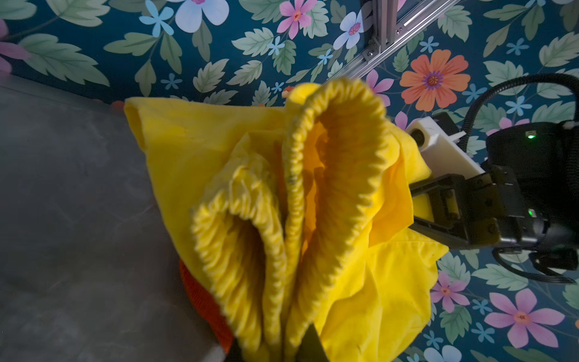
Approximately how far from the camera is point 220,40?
0.297m

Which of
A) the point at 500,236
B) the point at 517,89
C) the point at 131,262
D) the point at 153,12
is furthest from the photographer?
the point at 517,89

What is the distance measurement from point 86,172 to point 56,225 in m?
0.060

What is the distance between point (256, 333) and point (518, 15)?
0.641 metres

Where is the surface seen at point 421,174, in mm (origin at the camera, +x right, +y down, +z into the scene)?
(136, -6, 220)

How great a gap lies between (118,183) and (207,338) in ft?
0.650

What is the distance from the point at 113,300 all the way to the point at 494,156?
42.2cm

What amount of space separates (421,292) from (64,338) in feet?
0.969

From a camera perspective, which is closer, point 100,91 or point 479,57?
point 100,91

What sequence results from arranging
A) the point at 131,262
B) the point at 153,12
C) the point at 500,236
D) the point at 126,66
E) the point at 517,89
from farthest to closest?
the point at 517,89
the point at 126,66
the point at 153,12
the point at 131,262
the point at 500,236

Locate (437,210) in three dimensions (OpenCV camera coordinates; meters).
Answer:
(0.149, 0.028, 0.214)

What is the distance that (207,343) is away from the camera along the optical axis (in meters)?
0.224

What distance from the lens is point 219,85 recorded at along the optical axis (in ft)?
1.184

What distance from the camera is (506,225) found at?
174 millimetres

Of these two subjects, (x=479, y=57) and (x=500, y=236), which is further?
(x=479, y=57)

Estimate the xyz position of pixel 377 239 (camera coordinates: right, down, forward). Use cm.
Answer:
(6.9, 4.4, 16.6)

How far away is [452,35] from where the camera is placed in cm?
44.5

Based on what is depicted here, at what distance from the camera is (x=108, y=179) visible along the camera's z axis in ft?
0.714

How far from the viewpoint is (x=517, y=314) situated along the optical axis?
0.400m

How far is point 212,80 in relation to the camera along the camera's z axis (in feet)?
1.133

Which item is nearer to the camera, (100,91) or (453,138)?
(453,138)

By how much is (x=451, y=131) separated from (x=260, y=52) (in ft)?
0.983

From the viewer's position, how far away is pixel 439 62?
45.3 centimetres
